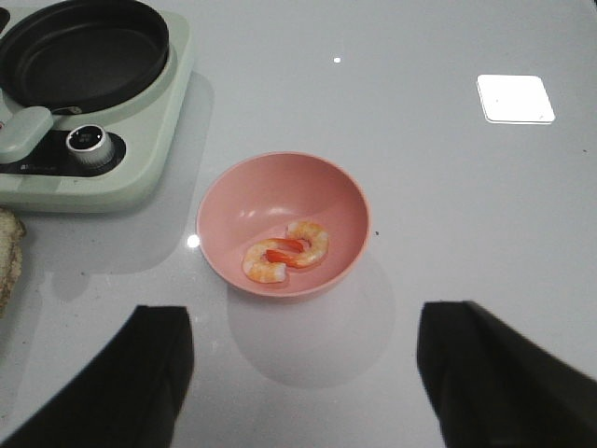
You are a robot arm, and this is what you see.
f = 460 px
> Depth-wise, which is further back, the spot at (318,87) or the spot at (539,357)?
spot at (318,87)
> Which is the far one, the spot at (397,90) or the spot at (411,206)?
spot at (397,90)
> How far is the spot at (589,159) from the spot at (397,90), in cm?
20.8
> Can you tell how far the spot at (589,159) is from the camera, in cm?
46.7
